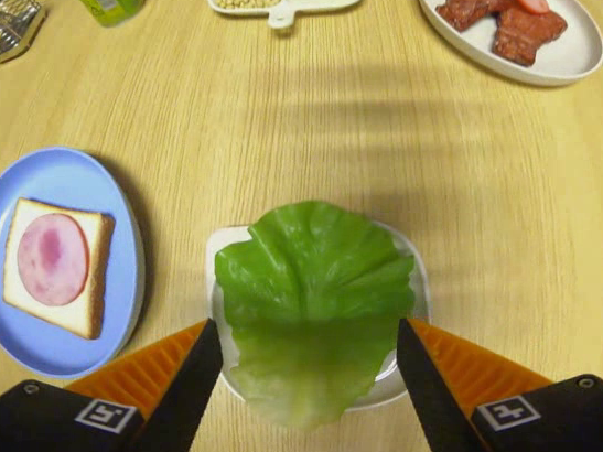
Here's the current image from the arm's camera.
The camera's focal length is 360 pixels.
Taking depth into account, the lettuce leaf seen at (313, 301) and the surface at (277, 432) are twelve centimetres apart.
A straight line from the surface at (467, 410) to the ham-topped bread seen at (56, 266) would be twenty-eight centimetres long.
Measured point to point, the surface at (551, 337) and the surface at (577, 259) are seven centimetres apart.
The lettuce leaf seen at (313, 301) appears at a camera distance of twenty-one centimetres.
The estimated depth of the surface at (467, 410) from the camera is eight centimetres.
